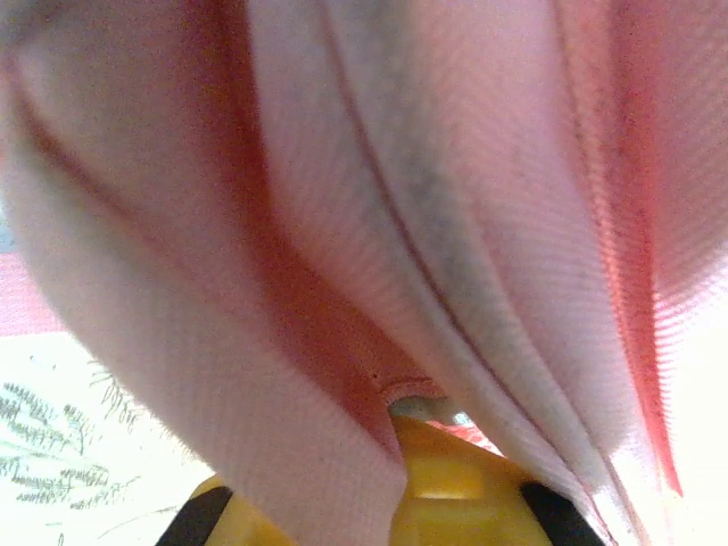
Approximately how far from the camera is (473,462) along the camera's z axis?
0.231ft

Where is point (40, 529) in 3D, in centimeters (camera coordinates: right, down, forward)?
(-11.3, 8.8, 15.2)

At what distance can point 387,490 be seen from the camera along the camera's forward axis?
6.3cm

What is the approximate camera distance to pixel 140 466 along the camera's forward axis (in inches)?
6.37

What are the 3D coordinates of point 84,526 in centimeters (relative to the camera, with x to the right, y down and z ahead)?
(-10.2, 9.0, 15.7)

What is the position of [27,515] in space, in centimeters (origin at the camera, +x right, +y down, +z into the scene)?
(-11.6, 8.3, 15.0)

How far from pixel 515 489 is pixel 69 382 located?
5.93 inches

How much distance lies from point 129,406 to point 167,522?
0.164ft

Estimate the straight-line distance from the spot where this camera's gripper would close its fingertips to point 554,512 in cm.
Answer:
4.3

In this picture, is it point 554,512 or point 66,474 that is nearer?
point 554,512

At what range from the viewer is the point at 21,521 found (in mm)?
150

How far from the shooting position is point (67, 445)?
0.15 m

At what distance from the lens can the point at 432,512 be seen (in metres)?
0.06

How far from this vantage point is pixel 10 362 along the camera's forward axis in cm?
14.2

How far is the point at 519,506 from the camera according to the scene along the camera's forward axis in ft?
0.19

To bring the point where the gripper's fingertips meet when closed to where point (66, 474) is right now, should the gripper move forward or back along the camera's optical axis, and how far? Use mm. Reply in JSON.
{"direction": "forward", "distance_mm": 59}

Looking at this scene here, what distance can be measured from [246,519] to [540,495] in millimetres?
40

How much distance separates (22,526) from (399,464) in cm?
15.7

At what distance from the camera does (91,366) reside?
15.1 centimetres
